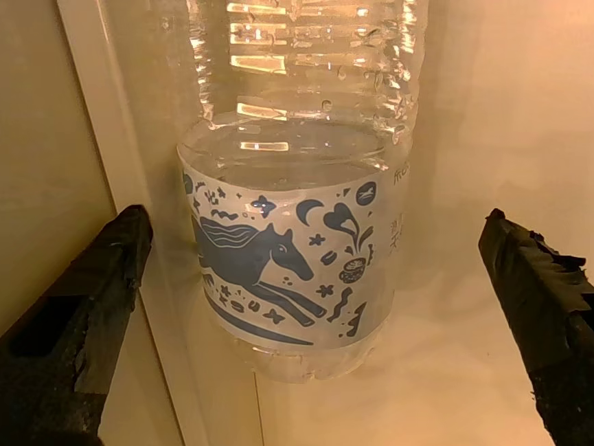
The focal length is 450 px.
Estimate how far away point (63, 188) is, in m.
0.106
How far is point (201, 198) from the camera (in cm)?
11.9
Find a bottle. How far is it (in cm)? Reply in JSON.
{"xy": [284, 174], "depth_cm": 10.7}
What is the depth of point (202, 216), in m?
0.123
